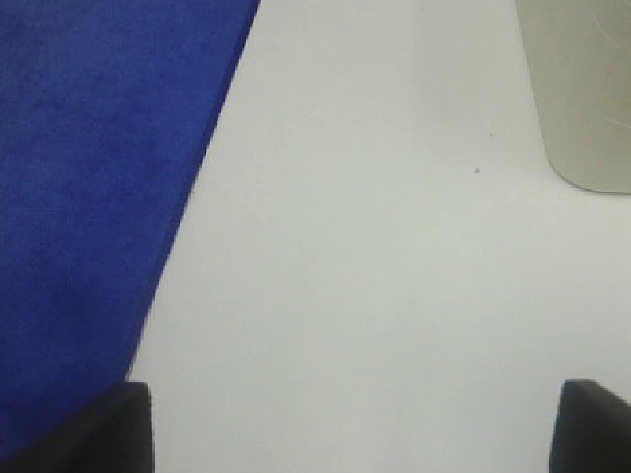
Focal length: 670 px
* **end effector centering move for the royal-blue towel at pixel x=78, y=70:** Left 173 mm and up 27 mm
